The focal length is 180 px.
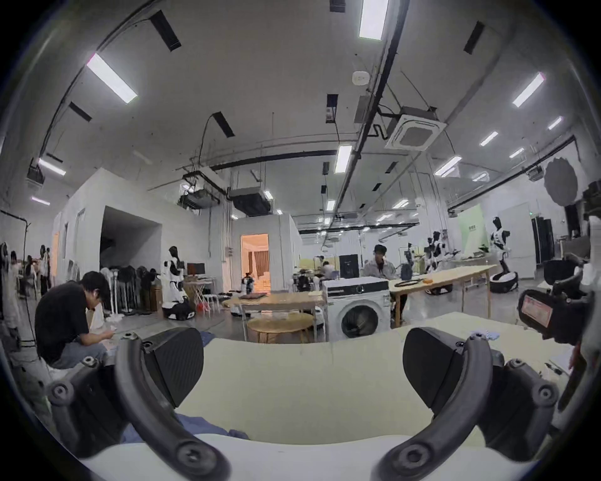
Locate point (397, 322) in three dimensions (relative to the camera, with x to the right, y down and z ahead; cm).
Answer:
(94.9, 79.4, 147.1)

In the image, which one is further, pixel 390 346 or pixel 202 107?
pixel 202 107

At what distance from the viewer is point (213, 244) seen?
6.01 m

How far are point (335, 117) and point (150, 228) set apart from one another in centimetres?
651.1

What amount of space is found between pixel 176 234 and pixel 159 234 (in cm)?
62.2

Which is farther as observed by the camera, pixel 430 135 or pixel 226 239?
pixel 226 239

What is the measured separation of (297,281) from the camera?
9.764ft

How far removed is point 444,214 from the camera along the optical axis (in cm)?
551.5

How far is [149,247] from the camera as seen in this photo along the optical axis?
3.97 metres

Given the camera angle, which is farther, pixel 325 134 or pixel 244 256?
pixel 244 256

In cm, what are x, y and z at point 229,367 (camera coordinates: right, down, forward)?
(-33.7, 59.4, 66.2)

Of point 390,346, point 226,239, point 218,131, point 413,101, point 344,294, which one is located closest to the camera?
point 390,346

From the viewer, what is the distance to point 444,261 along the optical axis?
3471 mm

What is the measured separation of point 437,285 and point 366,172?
7828 mm

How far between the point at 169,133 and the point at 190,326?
5.78 meters

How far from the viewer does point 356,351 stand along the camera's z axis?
789 mm

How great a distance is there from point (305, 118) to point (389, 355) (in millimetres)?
5847

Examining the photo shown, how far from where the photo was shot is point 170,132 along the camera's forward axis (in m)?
4.07

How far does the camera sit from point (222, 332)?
2534 millimetres

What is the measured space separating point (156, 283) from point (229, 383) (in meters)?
4.82

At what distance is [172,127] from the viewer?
3887 mm

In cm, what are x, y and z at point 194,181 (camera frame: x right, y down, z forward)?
(-358.3, -201.6, 510.6)

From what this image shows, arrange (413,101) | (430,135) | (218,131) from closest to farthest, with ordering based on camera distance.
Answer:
1. (430,135)
2. (413,101)
3. (218,131)
